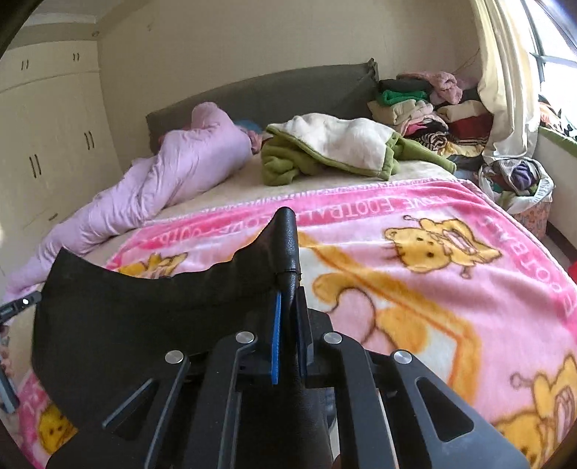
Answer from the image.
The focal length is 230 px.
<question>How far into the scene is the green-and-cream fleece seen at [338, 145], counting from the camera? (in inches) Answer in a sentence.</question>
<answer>The distance from the camera to the green-and-cream fleece seen at [338, 145] is 28.8 inches.</answer>
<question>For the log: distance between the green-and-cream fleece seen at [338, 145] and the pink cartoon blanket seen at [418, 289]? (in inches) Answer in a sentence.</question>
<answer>The estimated distance from the pink cartoon blanket seen at [418, 289] to the green-and-cream fleece seen at [338, 145] is 23.8 inches.</answer>
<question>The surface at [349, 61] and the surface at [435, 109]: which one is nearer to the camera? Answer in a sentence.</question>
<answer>Comparing the surface at [349, 61] with the surface at [435, 109], the nearer to the camera is the surface at [435, 109].</answer>
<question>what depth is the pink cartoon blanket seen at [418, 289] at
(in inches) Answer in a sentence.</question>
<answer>In this image, the depth of the pink cartoon blanket seen at [418, 289] is roughly 10.3 inches.</answer>
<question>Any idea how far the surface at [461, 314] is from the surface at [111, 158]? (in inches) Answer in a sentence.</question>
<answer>The straight-line distance between the surface at [461, 314] and the surface at [111, 158] is 124.3 inches.</answer>
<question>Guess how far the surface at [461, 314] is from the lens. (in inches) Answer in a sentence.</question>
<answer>Seen from the camera, the surface at [461, 314] lies at a depth of 8.2 inches.</answer>
